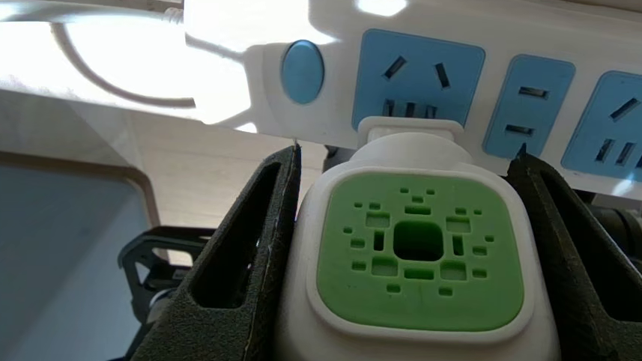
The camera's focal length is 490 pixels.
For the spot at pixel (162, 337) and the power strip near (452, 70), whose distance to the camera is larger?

It would be the power strip near (452, 70).

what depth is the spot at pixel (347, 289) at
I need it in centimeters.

The camera is 7.5 centimeters from the spot at pixel (347, 289).

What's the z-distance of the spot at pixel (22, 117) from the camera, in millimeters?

Estimated at 1273 millimeters.

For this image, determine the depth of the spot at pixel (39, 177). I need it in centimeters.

Close to 128.2 centimeters.

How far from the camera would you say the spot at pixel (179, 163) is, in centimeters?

Somewhere near 124.7 centimeters.

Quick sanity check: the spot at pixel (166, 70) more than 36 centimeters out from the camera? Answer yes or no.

no

